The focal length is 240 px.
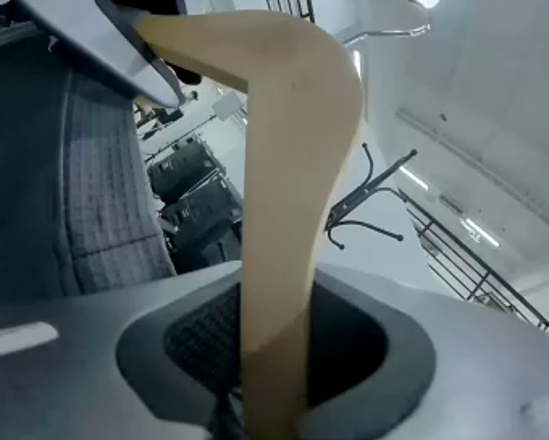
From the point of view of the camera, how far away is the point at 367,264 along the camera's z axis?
108.24 inches

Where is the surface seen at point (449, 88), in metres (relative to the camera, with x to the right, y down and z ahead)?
(3.714, -2.528, 3.839)

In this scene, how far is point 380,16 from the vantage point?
3386mm

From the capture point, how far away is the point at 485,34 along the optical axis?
2426 mm

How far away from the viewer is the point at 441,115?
4.549 metres

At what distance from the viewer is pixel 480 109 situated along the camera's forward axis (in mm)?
3603

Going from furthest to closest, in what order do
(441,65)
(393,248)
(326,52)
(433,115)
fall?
(433,115)
(441,65)
(393,248)
(326,52)

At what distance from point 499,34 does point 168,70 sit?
5076 millimetres

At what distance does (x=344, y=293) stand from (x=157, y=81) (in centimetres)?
13.5

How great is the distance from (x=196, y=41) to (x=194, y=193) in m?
3.561

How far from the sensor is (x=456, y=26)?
2.710m

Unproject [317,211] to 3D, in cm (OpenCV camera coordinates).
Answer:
(1.6, -0.3, 9.0)

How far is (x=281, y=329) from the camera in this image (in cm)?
9.0

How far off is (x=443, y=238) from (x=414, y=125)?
296.5 centimetres

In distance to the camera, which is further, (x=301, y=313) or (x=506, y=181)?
(x=506, y=181)

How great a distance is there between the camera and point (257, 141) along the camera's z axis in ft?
0.297

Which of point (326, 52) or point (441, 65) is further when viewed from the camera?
point (441, 65)

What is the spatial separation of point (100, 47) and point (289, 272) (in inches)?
4.87

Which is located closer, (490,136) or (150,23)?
(150,23)

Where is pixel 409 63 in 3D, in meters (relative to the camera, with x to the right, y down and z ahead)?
(3.031, -3.287, 4.148)

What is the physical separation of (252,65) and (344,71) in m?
0.040

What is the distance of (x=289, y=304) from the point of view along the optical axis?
90 mm

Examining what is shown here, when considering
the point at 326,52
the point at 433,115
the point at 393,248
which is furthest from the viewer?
the point at 433,115
